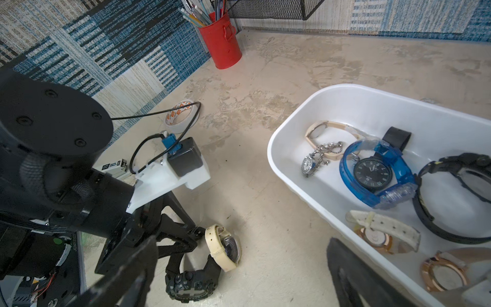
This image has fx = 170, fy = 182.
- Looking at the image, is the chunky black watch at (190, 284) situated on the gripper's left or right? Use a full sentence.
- To grasp the chunky black watch at (190, 284), the jaws have to slide left.
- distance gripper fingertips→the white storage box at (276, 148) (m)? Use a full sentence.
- The straight-line distance between the gripper tips and the white storage box at (276, 148) is 0.17 meters.
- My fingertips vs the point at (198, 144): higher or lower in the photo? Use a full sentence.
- The fingertips are lower in the photo.
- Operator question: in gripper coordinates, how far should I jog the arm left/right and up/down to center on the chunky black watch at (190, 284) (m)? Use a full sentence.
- The alignment correction needed for the chunky black watch at (190, 284) in the gripper's frame is 0.06 meters left and 0.13 meters down.
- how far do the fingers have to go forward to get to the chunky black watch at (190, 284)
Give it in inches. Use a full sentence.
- The approach-axis offset between the TCP and the chunky black watch at (190, 284) is 2 inches.
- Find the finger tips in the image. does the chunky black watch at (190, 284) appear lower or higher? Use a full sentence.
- In the image, the chunky black watch at (190, 284) appears lower than the finger tips.
